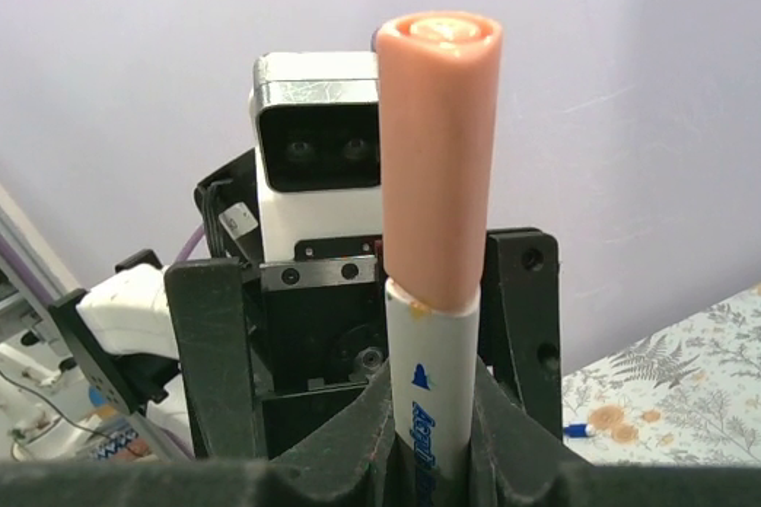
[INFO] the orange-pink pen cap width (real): 0.014 m.
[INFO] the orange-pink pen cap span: 0.037 m.
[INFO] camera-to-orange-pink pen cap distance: 0.062 m.
